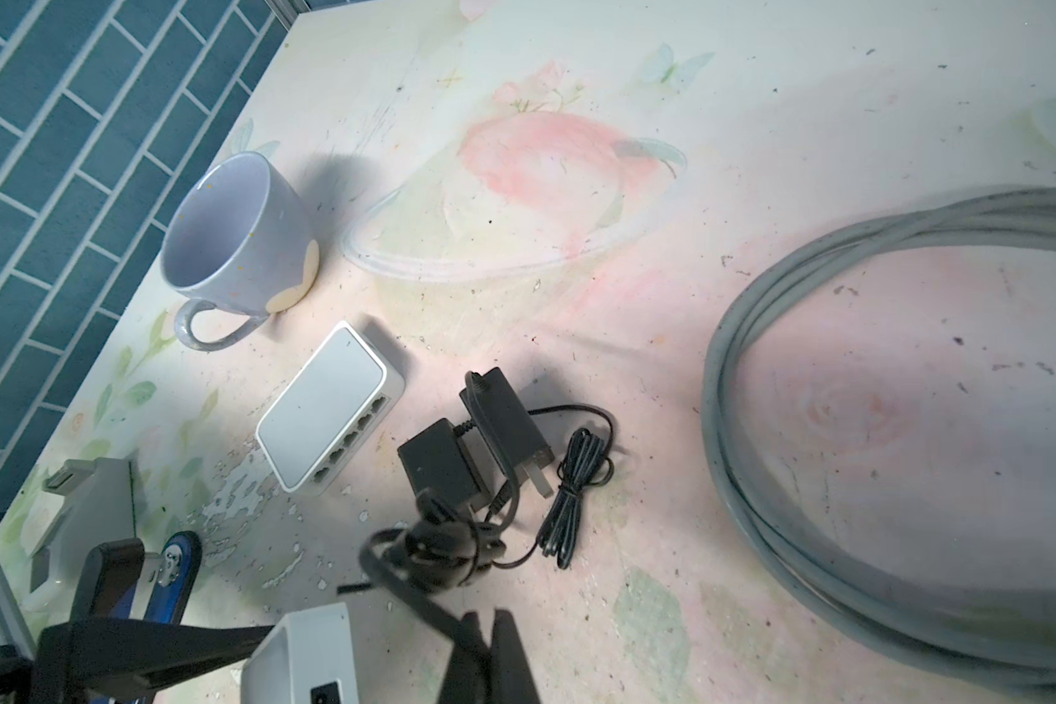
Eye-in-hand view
Q: Which lies at the greater depth: the tabletop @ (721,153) or the barrel-plug lead?
(A) the barrel-plug lead (B) the tabletop
A: B
Q: Next: overall length of the loose switch.
(A) 195 mm (B) 107 mm
A: B
Q: Work out how far the loose switch is from the camera's viewpoint.
(A) 514 mm (B) 296 mm
A: B
